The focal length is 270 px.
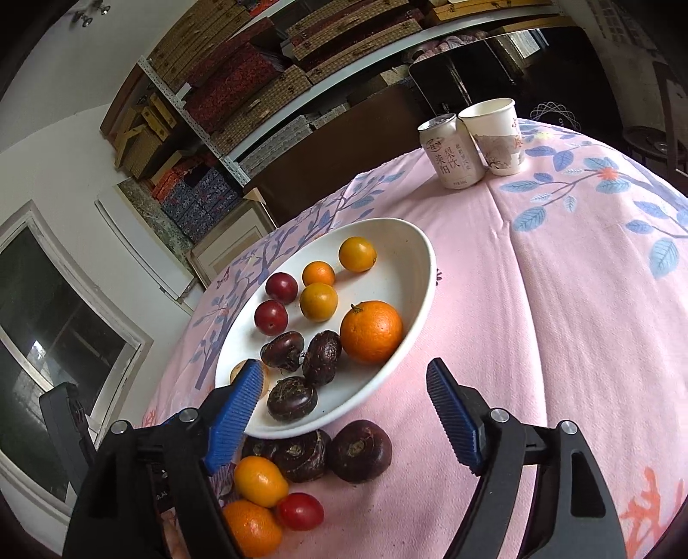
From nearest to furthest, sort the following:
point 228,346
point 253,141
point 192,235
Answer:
point 228,346 → point 253,141 → point 192,235

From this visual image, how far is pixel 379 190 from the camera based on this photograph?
16.86 inches

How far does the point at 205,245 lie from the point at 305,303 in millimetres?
1325

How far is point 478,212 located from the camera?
0.243 meters

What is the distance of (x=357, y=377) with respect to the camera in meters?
0.188

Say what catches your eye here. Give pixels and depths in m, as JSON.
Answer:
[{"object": "can", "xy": [451, 153], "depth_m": 0.261}, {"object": "pink tablecloth", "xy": [559, 301], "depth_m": 0.131}, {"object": "large orange", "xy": [372, 331], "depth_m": 0.165}, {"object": "red tomato", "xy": [299, 511], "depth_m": 0.116}, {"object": "paper cup", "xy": [494, 136], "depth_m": 0.218}]

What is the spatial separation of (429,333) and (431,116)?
101.7cm

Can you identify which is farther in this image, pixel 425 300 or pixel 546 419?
pixel 425 300

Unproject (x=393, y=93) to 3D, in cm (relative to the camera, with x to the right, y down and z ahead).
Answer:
(18.5, -78.1, 81.0)

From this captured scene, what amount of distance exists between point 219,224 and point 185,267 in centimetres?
43.5

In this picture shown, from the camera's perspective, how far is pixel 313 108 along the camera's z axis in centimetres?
100.2

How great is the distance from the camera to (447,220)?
0.872 ft

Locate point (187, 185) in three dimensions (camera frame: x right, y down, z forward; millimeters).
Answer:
(-918, -627, 1247)

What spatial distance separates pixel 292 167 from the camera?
3.520 ft

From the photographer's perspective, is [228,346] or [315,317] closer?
[315,317]

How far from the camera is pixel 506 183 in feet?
0.795

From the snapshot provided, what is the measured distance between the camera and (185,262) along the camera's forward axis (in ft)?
4.631

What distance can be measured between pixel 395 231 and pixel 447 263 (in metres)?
0.066
